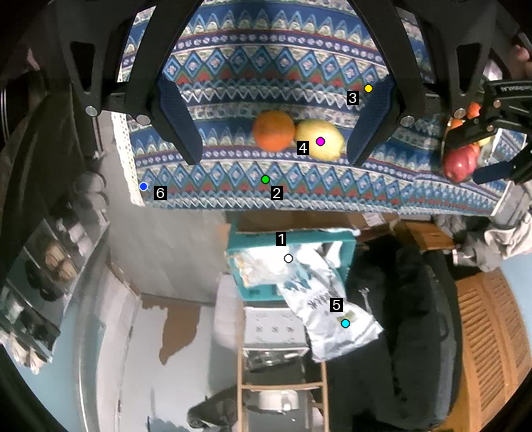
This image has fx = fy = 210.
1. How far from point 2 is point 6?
25.0 centimetres
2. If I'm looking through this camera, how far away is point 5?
47.3 centimetres
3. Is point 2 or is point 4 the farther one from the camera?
Point 2
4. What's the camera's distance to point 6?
34.7 centimetres
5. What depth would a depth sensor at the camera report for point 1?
56.3 centimetres
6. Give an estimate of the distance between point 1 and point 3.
45.9 centimetres
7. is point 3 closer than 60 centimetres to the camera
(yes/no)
Yes
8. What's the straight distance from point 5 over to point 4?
45.8 centimetres
